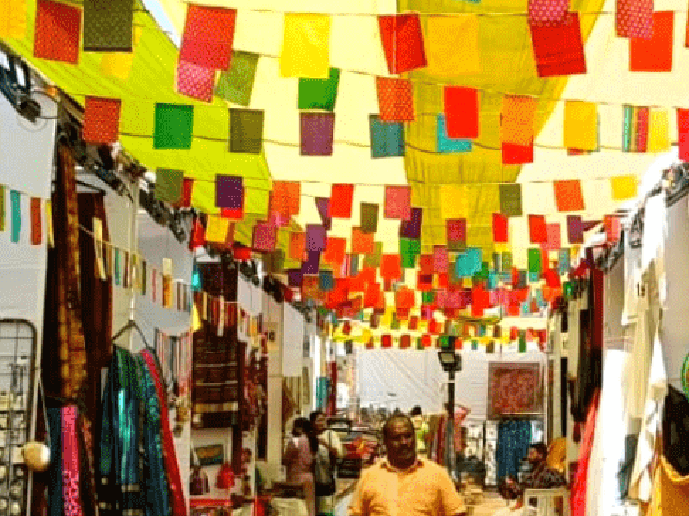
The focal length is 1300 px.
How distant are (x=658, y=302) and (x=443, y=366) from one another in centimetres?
1546

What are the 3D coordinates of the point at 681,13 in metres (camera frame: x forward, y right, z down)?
(4.89, 1.27, -0.92)

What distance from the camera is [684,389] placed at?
5307mm

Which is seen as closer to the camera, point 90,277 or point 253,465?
point 90,277

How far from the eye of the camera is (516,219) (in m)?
9.74

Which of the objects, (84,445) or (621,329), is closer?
(84,445)

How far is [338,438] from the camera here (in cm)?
1567

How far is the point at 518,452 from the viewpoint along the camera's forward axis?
19.9 metres

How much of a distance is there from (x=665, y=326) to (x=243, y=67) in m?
2.22

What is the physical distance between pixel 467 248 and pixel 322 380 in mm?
10902

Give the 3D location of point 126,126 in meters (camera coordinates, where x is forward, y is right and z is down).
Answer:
(6.41, -1.04, -0.63)

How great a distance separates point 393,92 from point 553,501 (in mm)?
7465

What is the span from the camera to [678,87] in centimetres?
562

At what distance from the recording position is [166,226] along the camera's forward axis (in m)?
7.87

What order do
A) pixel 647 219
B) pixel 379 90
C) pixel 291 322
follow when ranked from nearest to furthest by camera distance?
pixel 379 90
pixel 647 219
pixel 291 322

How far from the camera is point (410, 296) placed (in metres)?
15.2

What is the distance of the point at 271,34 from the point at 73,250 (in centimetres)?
121

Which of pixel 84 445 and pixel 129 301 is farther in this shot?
pixel 129 301

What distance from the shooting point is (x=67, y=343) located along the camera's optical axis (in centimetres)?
540

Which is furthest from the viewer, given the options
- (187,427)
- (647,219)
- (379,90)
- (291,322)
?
(291,322)

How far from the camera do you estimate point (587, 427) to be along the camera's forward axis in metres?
8.32

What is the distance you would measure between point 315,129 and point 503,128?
91 cm

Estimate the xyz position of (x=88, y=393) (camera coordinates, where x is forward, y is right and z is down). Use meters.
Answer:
(5.59, -1.08, 0.58)
